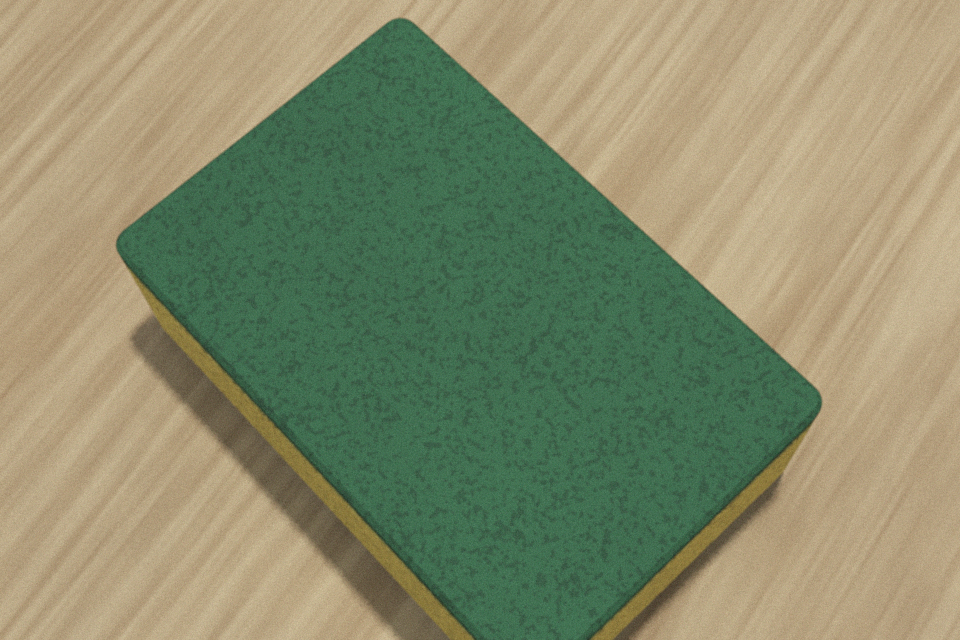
The sponge seen at [468, 348] has a depth from the camera of 25.3 centimetres.
In this image, the depth of the point at [402, 314] is roughly 25.6 centimetres.
The point at [325, 188] has a depth from the camera of 26.6 centimetres.
Of the point at [622, 197] and the point at [358, 481], the more remote from the camera is the point at [622, 197].
The point at [250, 529] is at a depth of 28.0 centimetres.
